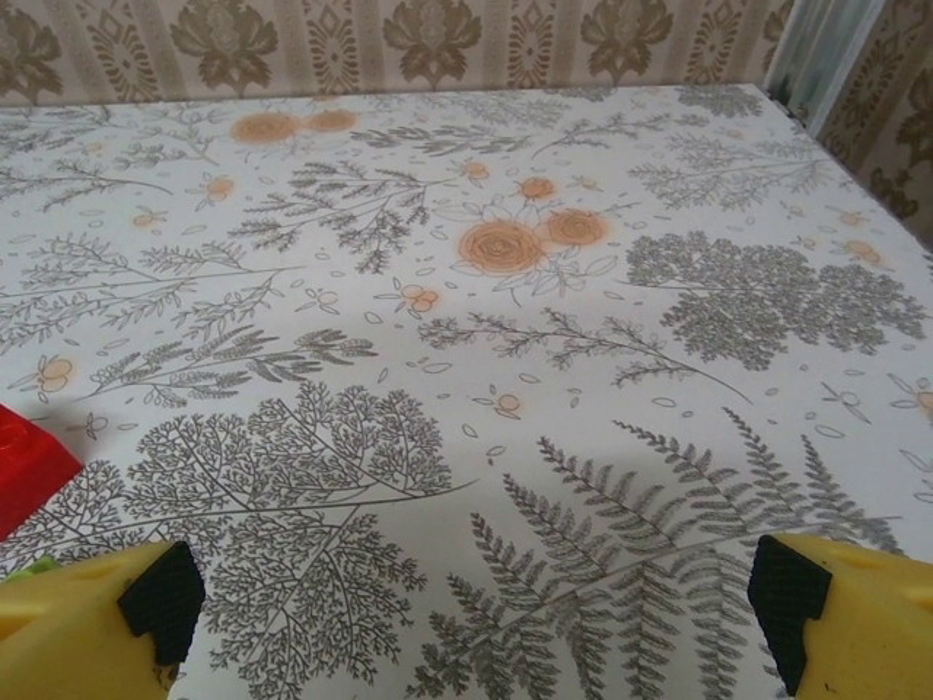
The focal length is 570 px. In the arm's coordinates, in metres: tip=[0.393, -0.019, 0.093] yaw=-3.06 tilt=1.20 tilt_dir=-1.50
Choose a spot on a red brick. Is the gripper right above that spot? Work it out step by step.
Red brick: pixel (22, 460)
Spot straight below the gripper: (472, 689)
Gap right in the picture ≈ -0.138 m
Gap up in the picture ≈ 0.058 m
Picture right, in the arm's axes = (cos(yaw), sin(yaw)) = (cos(-3.06), sin(-3.06)) = (-0.997, -0.082)
Picture up, in the arm's axes = (-sin(yaw), cos(yaw)) = (0.082, -0.997)
Move = gap right · picture right + gap up · picture up = -0.138 · (-0.997, -0.082) + 0.058 · (0.082, -0.997) = (0.142, -0.047) m
Target = tip + move = (0.393, -0.019) + (0.142, -0.047) = (0.535, -0.066) m
Distance to move = √(0.142² + (-0.047)²) = 0.150 m
Lined up (within 0.02 m)? 0.150 ≥ 0.02, so no
